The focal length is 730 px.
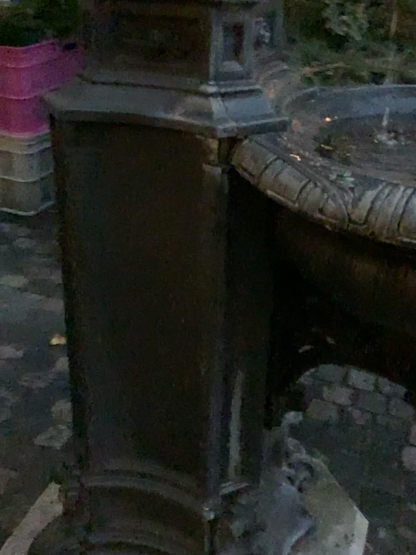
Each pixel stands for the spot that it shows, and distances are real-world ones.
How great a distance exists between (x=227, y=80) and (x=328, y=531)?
3.28 feet

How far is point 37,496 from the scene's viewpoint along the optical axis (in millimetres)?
1637

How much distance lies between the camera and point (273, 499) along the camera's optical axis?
1.49 m

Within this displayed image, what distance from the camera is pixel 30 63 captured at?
296 cm

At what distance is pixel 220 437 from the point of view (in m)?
1.19

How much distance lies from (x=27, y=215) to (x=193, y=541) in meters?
2.06

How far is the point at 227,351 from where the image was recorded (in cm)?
112

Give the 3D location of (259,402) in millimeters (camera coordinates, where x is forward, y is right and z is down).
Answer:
(1247, 87, 213)

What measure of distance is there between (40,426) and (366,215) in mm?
1432

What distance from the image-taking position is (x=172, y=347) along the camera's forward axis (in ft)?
3.80

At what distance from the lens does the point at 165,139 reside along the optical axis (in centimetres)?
101

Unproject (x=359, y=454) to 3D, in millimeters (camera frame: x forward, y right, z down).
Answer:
(1956, 405, 473)

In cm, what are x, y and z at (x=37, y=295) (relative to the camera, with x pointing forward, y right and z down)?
(256, -59, 6)

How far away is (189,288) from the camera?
1.09 metres

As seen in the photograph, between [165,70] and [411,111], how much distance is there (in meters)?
0.44

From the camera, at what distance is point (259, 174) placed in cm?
90
